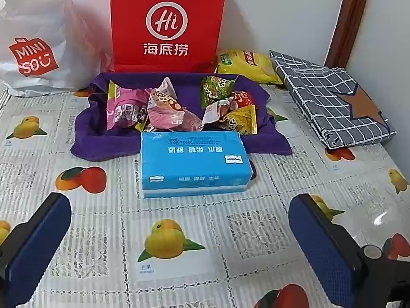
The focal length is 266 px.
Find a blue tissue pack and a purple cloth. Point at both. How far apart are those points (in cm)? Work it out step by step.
Blue tissue pack: at (195, 164), depth ≈ 35.6 cm
Purple cloth: at (93, 132), depth ≈ 43.8 cm
Difference across the image ≈ 17.3 cm
Depth difference = 43.8 - 35.6 = 8.2 cm
Distance = √(difference across the image² + depth difference²) = √(17.3² + 8.2²) = 19.1 cm
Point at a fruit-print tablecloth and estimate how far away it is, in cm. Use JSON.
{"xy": [167, 253], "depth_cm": 30.7}
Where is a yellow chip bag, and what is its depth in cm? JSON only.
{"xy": [247, 67], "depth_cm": 62.8}
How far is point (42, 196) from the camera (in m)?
0.352
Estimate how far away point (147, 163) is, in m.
0.352
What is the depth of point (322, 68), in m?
0.707
